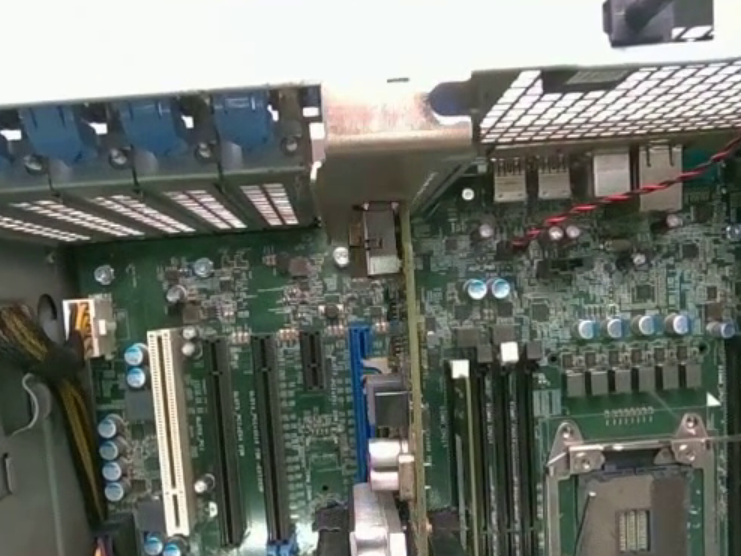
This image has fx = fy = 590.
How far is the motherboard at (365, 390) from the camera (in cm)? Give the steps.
Physical size ≈ 27.6 cm
Edges: (94, 393), (729, 388)
Size in pixels = √((729 − 94)² + (393 − 388)²) = 635 px
Distance from the camera = focal length × physical size / size in pixels = 590 × 27.6 / 635 = 25.6 cm
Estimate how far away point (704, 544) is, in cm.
26.2
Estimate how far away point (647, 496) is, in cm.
25.9
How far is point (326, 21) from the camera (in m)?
0.098
